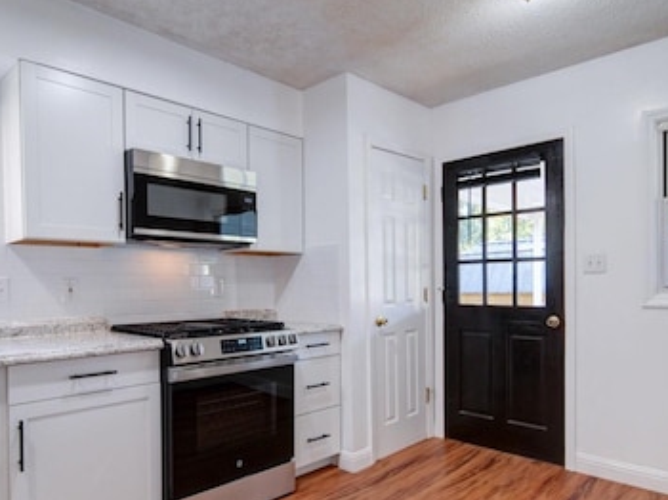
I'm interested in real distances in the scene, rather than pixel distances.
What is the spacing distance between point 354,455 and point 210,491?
1.07 meters

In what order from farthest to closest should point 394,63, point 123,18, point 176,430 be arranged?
point 394,63, point 123,18, point 176,430

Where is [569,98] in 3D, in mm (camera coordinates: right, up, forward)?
(1438, 914, 3275)

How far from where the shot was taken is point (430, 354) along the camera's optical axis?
371 cm

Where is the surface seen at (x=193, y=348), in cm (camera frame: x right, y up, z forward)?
(-67, -47, 222)

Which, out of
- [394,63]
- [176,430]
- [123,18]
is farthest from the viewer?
[394,63]

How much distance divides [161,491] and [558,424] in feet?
8.00

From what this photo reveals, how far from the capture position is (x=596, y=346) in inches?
121

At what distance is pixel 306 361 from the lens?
9.43 ft

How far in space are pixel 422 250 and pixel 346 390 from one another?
1.22 metres

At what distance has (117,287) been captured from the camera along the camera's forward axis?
8.87ft

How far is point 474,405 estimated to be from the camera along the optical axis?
353 cm

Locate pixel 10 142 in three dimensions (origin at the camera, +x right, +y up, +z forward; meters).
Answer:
(-1.54, 0.50, 2.27)

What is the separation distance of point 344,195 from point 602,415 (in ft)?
6.73

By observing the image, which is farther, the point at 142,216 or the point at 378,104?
the point at 378,104

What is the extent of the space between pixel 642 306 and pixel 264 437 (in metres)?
2.26

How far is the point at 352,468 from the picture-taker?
3.00 metres

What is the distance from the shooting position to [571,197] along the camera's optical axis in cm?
320

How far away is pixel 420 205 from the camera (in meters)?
3.72

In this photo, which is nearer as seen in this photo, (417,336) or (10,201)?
(10,201)

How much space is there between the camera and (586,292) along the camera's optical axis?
3115 mm

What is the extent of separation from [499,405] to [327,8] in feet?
8.80

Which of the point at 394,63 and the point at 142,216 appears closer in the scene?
the point at 142,216
